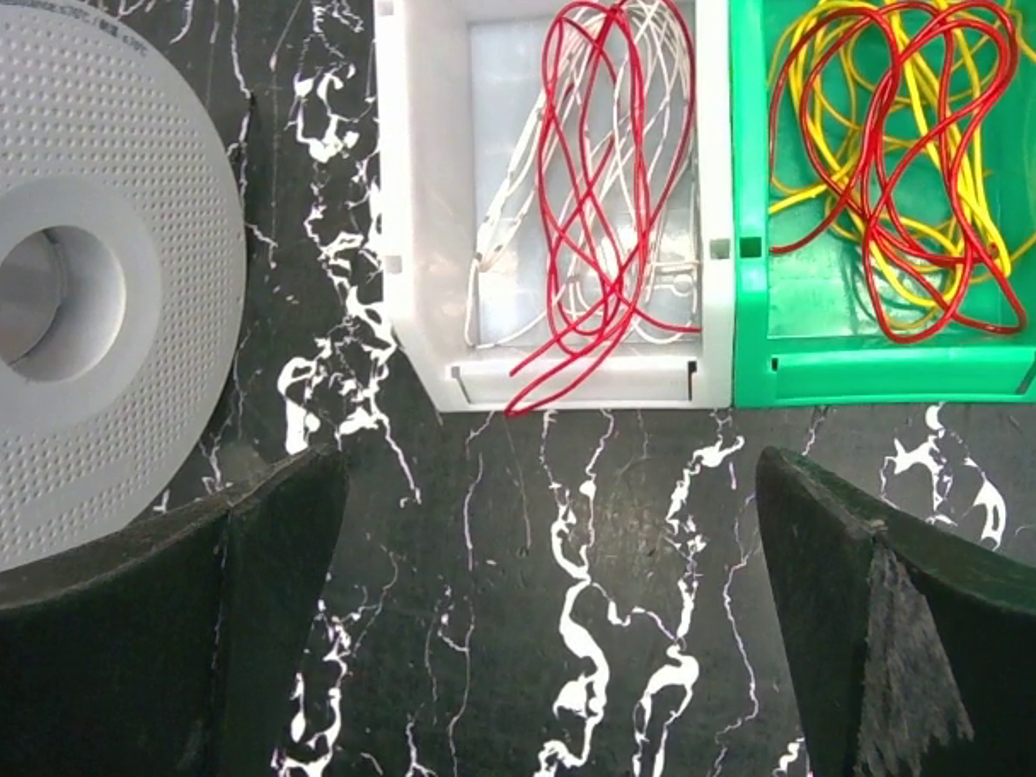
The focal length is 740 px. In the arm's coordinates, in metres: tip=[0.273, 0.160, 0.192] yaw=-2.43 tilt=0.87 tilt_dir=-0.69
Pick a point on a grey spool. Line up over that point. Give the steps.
Grey spool: pixel (53, 247)
Going straight down, the gripper lands at: (630, 412)
Gap right in the picture: about -0.204 m
Gap up in the picture: about 0.064 m
Picture right, in the arm's axes = (cos(yaw), sin(yaw)) = (cos(-2.43), sin(-2.43)) = (-0.757, -0.653)
Picture up, in the arm's axes = (-sin(yaw), cos(yaw)) = (0.653, -0.757)
Move = gap right * picture right + gap up * picture up = -0.204 * (-0.757, -0.653) + 0.064 * (0.653, -0.757) = (0.196, 0.085) m
Goal = tip + move = (0.273, 0.160) + (0.196, 0.085) = (0.469, 0.245) m
Length of the move = sqrt(0.196^2 + 0.085^2) = 0.214 m
Lined up to begin with (within 0.02 m)? 0.214 >= 0.02, so no
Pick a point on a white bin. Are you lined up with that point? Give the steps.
White bin: pixel (464, 9)
Going straight down, the gripper lands at: (630, 412)
Gap right in the picture: about -0.069 m
Gap up in the picture: about 0.168 m
Picture right, in the arm's axes = (cos(yaw), sin(yaw)) = (cos(-2.43), sin(-2.43)) = (-0.757, -0.653)
Picture up, in the arm's axes = (-sin(yaw), cos(yaw)) = (0.653, -0.757)
Move = gap right * picture right + gap up * picture up = -0.069 * (-0.757, -0.653) + 0.168 * (0.653, -0.757) = (0.162, -0.082) m
Goal = tip + move = (0.273, 0.160) + (0.162, -0.082) = (0.435, 0.078) m
Length of the move = sqrt(0.162^2 + (-0.082)^2) = 0.182 m
Lined up (within 0.02 m)? 0.182 >= 0.02, so no
